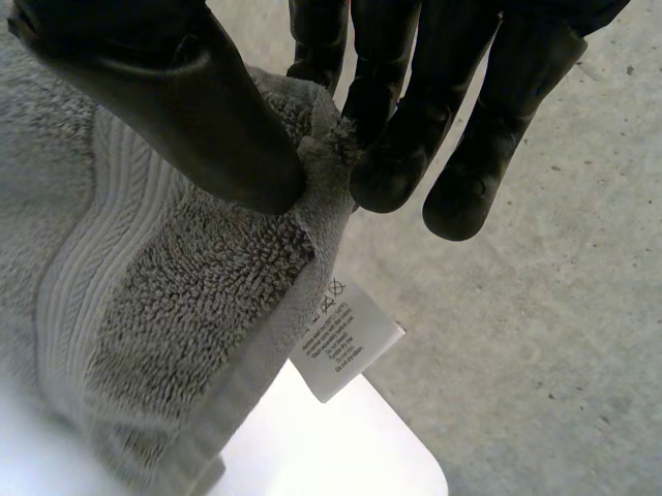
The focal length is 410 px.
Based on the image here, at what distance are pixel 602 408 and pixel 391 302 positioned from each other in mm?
338

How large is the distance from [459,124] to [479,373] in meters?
0.39

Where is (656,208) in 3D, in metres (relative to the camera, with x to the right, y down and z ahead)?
(0.444, -0.049, 0.544)

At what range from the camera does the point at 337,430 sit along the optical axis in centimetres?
53.9

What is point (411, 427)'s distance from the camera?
0.68 m

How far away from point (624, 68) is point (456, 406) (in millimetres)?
548

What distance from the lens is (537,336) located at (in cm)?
60.6

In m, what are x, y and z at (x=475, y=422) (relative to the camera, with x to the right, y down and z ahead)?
(0.237, 0.284, 0.647)

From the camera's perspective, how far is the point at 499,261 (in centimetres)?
61.8

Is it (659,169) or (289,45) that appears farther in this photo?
(289,45)

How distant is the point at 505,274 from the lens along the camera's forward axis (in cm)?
61.5

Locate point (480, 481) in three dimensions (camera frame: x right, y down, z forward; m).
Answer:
(0.247, 0.382, 0.651)

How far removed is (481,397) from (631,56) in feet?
1.74

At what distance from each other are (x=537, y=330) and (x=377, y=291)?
0.25 metres

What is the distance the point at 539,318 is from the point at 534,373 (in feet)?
0.28

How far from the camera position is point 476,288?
632 mm

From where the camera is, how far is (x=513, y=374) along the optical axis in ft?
2.04

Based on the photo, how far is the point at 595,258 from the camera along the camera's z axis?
573mm

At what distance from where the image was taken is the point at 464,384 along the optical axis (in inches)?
25.53
